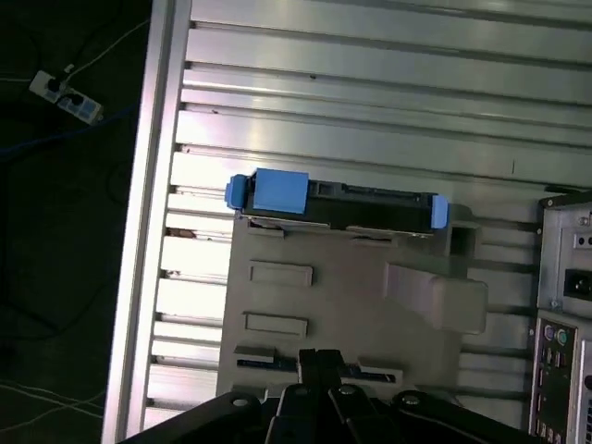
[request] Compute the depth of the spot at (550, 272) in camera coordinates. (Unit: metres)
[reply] approximately 0.329 m
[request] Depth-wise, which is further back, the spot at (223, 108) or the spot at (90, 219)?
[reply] the spot at (90, 219)
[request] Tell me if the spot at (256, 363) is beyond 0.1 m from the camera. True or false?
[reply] true
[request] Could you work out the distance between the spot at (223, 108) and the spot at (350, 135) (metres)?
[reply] approximately 0.123 m
